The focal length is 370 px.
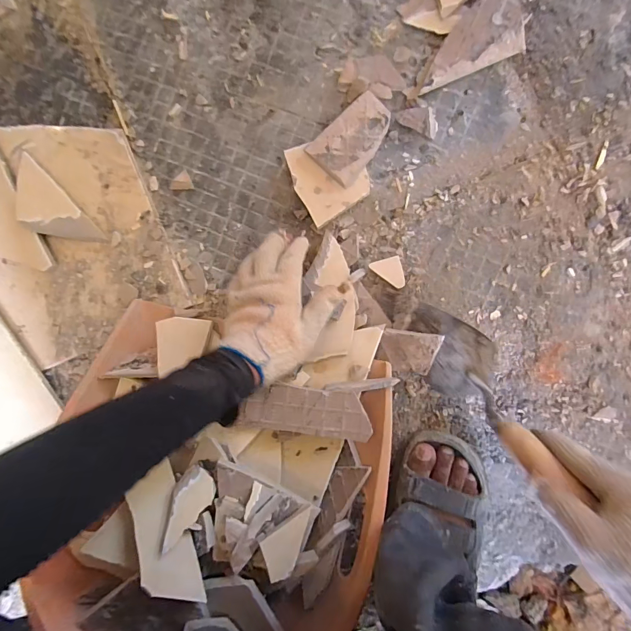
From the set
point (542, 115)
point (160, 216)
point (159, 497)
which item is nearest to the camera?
point (159, 497)

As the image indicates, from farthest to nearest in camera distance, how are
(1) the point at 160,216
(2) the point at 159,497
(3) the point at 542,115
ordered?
(1) the point at 160,216 → (3) the point at 542,115 → (2) the point at 159,497

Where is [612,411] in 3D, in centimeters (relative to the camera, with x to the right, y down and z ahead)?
(36.4, 11.8, 44.9)

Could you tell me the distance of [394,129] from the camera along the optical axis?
1.515 ft

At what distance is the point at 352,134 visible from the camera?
45.2cm

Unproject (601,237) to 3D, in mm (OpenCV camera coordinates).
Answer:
(342, -94, 439)

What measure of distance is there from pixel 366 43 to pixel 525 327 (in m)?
0.409

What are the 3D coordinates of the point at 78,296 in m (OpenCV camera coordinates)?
(-0.342, -0.028, 0.529)

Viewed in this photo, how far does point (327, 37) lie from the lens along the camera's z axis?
0.470 m

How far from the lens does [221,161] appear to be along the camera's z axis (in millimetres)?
498

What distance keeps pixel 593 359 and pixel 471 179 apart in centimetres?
26.4

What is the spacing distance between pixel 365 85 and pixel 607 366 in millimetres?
454

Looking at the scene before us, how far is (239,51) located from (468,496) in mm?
634

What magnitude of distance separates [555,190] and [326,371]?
35.3cm

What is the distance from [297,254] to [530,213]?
29.0 centimetres

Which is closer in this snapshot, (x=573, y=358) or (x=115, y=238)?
(x=573, y=358)

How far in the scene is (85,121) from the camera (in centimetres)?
52.9

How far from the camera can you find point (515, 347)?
45.9cm

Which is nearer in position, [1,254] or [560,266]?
[560,266]

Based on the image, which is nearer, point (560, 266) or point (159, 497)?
point (159, 497)

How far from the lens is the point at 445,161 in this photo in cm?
45.9

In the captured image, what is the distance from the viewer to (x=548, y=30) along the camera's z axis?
17.07 inches

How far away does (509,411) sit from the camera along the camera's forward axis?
0.466 metres
